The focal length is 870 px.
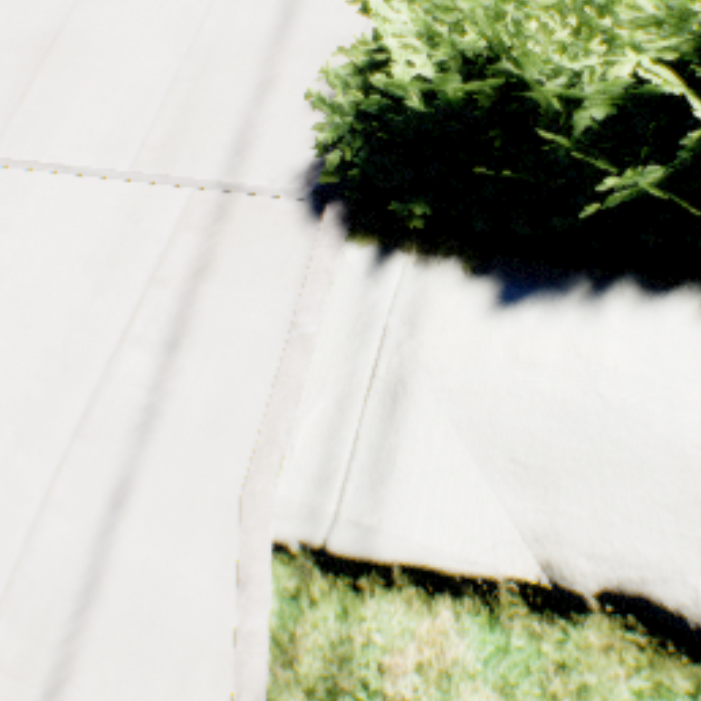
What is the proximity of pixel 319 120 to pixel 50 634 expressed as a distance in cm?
272

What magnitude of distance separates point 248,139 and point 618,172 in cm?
228

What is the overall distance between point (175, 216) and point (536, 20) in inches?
92.4

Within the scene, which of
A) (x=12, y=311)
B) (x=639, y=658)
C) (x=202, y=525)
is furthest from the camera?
(x=12, y=311)

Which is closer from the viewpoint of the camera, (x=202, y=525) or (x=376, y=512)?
(x=376, y=512)

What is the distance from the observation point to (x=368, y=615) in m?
3.66

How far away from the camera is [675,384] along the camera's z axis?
131 inches

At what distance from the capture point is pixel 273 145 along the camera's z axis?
4858 mm

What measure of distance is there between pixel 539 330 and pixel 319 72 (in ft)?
6.73

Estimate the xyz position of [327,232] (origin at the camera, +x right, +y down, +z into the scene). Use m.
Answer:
(-0.10, -0.61, 4.38)

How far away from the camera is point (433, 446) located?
12.3 ft

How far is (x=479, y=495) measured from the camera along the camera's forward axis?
3588 mm

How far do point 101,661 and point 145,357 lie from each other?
4.43 ft

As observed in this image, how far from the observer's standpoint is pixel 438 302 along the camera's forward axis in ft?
13.0

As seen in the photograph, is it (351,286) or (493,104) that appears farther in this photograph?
(351,286)

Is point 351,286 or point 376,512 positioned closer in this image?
point 376,512

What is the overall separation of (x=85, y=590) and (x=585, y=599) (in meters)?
2.28

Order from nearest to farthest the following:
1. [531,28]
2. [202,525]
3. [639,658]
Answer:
[639,658], [531,28], [202,525]

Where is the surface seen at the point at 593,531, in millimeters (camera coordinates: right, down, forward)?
(921, 648, 3331)

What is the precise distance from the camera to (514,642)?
336cm

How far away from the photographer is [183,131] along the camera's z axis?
5224 mm

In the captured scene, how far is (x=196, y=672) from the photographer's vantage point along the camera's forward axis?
3992mm

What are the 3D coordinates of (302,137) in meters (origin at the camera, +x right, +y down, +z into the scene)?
(-0.25, -1.20, 4.78)
